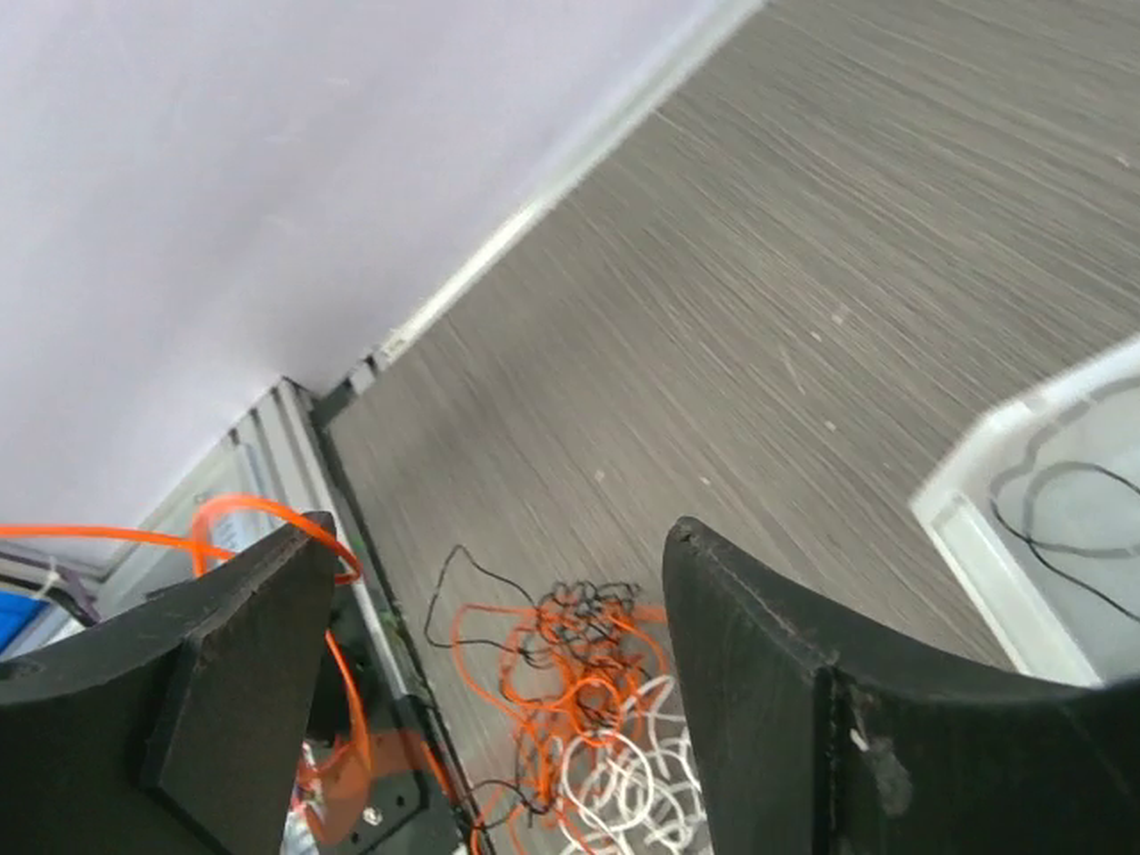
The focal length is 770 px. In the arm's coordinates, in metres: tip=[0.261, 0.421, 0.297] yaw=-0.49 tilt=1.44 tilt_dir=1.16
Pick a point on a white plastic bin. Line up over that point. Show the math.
White plastic bin: pixel (1110, 471)
Where the gripper would land: (830, 739)
Gap right in the image ~ 0.138 m
Gap up in the image ~ 0.093 m
Image right, in the arm's axes = (cos(yaw), sin(yaw)) = (cos(-0.49), sin(-0.49)) = (0.882, -0.471)
Image up, in the arm's axes = (-sin(yaw), cos(yaw)) = (0.471, 0.882)
Move = gap right * image right + gap up * image up = 0.138 * (0.882, -0.471) + 0.093 * (0.471, 0.882) = (0.166, 0.017) m
New position = tip + move = (0.261, 0.421) + (0.166, 0.017) = (0.427, 0.438) m
Length of the move = sqrt(0.166**2 + 0.017**2) = 0.167 m
Lined up before the move (within 0.02 m)? 0.167 >= 0.02, so no
